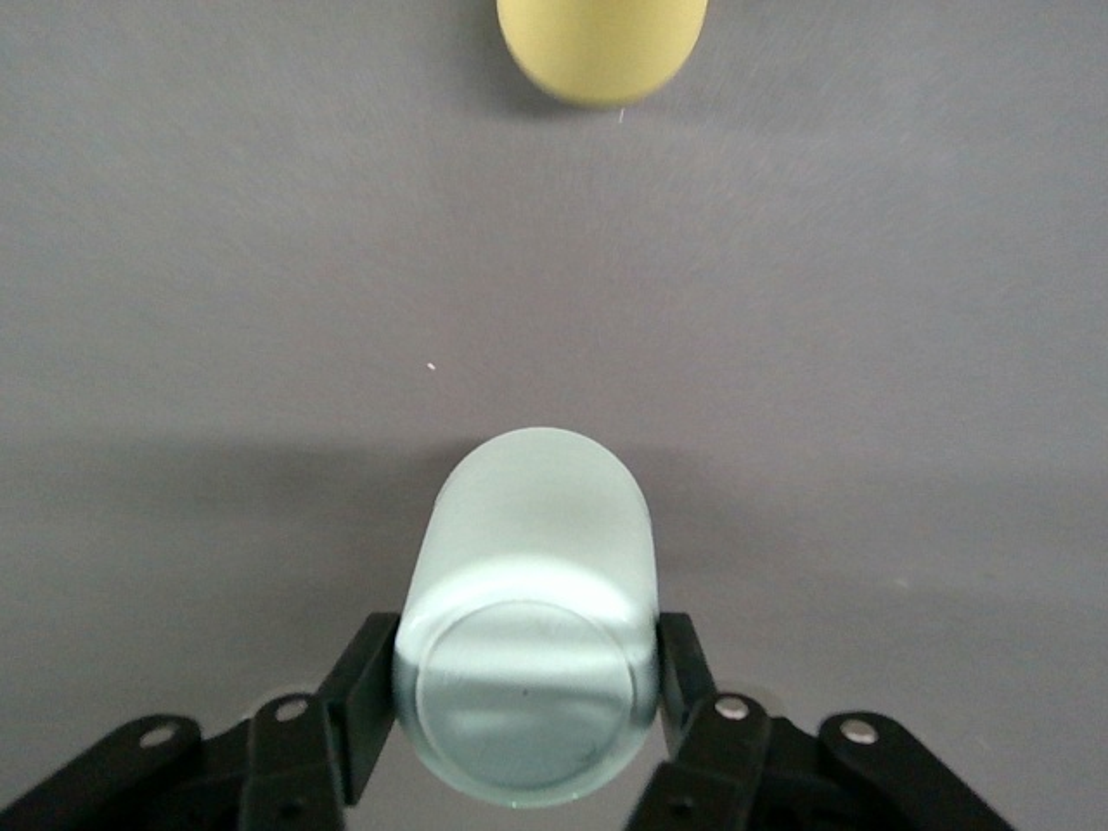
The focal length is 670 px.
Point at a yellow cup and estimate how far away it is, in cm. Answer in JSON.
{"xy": [601, 45], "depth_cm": 20.9}
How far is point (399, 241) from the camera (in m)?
0.260
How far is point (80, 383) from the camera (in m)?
0.269
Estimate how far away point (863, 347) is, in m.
0.267
